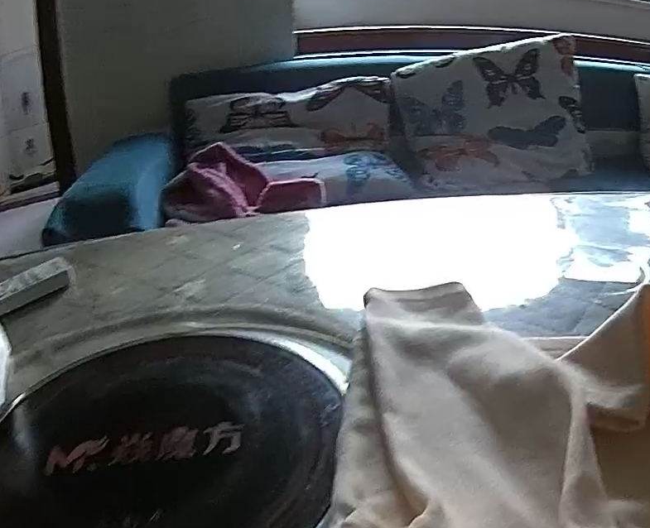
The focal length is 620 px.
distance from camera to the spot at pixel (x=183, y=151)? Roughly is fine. Approx. 1.84 m.
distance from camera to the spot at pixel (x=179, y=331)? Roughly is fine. Approx. 0.42 m.
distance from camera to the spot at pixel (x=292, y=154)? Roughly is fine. Approx. 1.77 m.
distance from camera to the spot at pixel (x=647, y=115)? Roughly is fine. Approx. 1.94 m.
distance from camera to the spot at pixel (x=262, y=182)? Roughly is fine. Approx. 1.60 m.
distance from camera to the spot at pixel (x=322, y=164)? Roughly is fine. Approx. 1.70 m.
